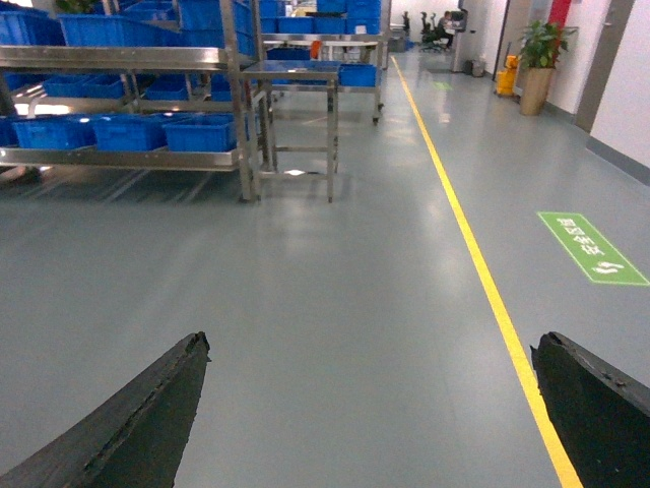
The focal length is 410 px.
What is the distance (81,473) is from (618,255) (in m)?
2.536

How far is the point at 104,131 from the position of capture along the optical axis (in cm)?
236.6

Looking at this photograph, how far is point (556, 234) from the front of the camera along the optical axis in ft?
7.522

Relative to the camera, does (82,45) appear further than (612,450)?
Yes

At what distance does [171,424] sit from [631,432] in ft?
0.284

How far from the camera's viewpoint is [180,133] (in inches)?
91.24

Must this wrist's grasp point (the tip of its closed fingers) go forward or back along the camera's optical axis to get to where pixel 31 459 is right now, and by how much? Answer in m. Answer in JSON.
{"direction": "back", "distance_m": 0.041}

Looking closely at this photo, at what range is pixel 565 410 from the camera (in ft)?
0.294

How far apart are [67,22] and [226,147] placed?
0.971m

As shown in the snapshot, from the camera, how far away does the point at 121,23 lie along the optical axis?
207.5 centimetres

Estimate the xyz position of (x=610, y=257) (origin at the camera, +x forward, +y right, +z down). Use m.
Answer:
(2.078, 1.417, 0.026)

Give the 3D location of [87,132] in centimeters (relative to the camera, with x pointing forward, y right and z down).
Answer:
(252.0, -151.9, -74.4)

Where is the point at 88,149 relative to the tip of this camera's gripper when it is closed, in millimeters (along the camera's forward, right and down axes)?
(2279, -1437, -624)

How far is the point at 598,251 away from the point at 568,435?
2.438 metres

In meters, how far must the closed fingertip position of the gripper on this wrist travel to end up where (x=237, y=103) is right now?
2.404

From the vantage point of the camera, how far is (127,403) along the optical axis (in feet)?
0.239

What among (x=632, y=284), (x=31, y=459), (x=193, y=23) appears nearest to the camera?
(x=31, y=459)

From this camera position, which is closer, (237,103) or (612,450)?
(612,450)

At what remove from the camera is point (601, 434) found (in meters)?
0.080

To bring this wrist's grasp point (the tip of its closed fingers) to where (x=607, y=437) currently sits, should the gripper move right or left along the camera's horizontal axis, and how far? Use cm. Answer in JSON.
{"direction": "right", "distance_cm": 4.4}

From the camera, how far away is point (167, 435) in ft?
0.263

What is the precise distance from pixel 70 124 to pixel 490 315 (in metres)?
2.486

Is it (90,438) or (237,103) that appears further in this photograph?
(237,103)

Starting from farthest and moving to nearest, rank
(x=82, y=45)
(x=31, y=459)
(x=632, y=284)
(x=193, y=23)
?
1. (x=193, y=23)
2. (x=82, y=45)
3. (x=632, y=284)
4. (x=31, y=459)

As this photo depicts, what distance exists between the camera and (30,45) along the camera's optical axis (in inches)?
83.45

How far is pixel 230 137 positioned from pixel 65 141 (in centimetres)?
94.3

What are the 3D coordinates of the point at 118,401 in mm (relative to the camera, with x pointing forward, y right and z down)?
(74, -39, 27)
